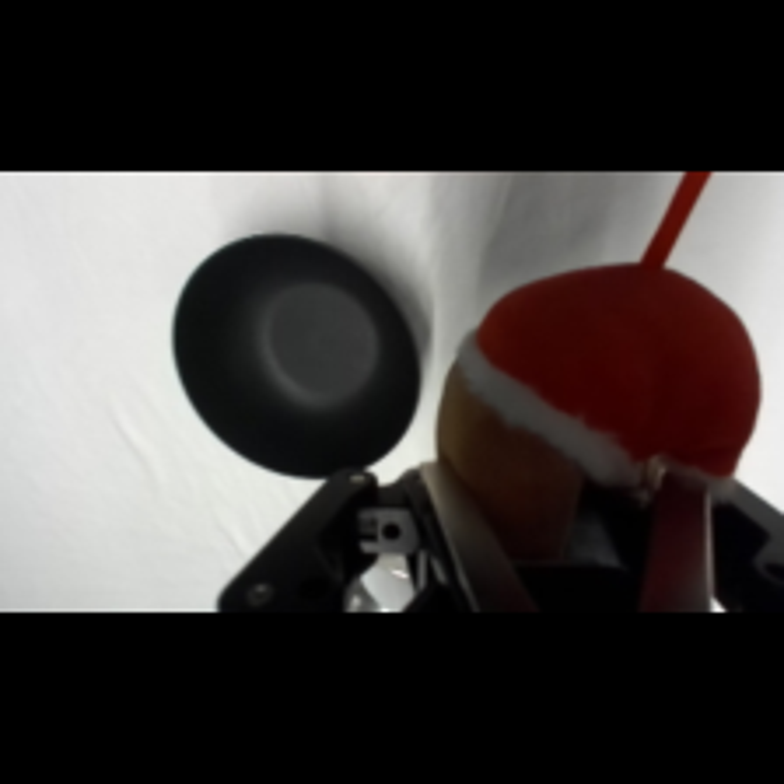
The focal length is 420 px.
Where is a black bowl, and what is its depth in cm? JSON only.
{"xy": [288, 351], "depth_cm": 34.2}
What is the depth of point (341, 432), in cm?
33.9
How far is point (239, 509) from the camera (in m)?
0.43
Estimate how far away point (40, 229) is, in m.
0.35
